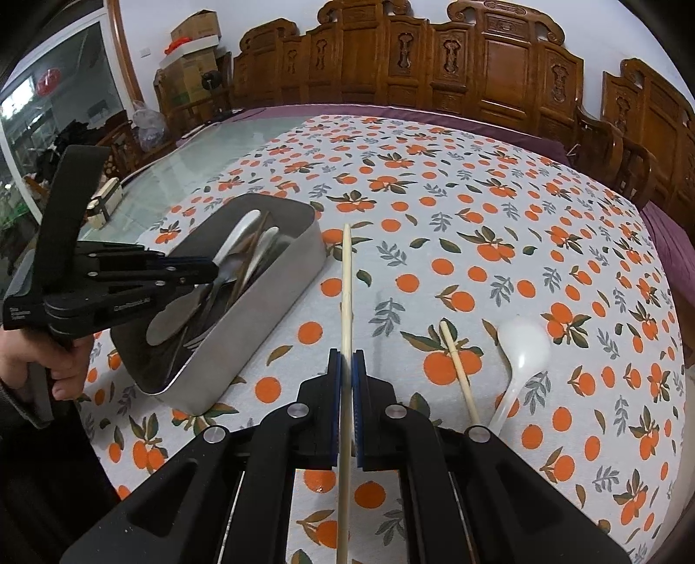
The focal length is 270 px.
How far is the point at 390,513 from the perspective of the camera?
12.4cm

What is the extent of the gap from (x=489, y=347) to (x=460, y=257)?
98mm

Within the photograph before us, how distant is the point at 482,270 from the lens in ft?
0.766

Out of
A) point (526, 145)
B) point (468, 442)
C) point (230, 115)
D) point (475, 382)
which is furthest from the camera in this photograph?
point (230, 115)

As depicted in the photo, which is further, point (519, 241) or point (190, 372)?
point (519, 241)

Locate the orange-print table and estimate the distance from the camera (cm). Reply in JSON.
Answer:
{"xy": [477, 195], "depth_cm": 31.1}

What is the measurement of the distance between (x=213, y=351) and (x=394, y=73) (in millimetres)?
1352

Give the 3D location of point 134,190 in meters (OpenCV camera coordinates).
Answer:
(-0.620, -0.301, 0.559)

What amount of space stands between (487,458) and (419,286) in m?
0.185

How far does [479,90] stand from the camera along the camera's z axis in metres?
0.783

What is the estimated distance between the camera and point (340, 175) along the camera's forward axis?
0.366 meters

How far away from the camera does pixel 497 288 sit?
0.219 metres

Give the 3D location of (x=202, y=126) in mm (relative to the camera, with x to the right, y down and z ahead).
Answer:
(-929, -1077, 1299)

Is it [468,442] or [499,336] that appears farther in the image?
[499,336]

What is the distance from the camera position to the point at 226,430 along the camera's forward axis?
6.7 centimetres

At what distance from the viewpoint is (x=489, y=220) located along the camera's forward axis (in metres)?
0.277

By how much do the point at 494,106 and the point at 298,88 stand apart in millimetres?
1088

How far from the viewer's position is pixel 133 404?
180 mm
